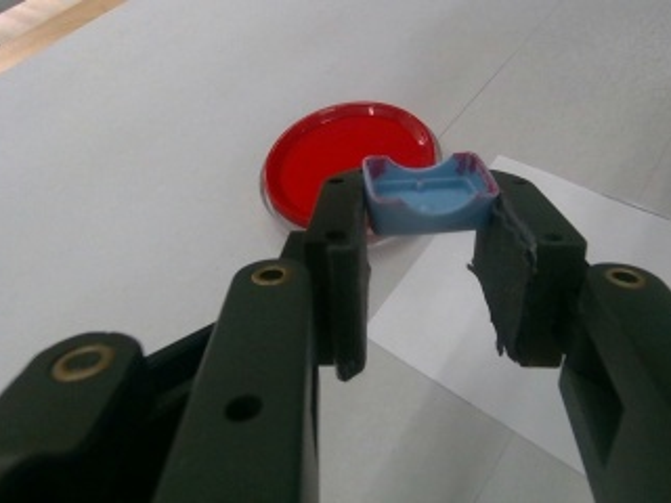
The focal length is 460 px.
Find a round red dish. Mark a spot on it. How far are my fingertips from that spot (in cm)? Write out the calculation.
Where the fingertips would meet: pixel (412, 231), depth ≈ 10.8 cm
Round red dish: pixel (351, 130), depth ≈ 21.2 cm
Forward = object depth - fingertip depth = 21.2 - 10.8 = 10.4 cm
Right of the fingertips ≈ -2.4 cm
Down from the fingertips ≈ -5.2 cm
Distance = √(forward² + right² + down²) = √(10.4² + (-2.4)² + (-5.2)²) = 11.9 cm
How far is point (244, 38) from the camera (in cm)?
29.6
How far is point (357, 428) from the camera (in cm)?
14.7
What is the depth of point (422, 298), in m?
0.171
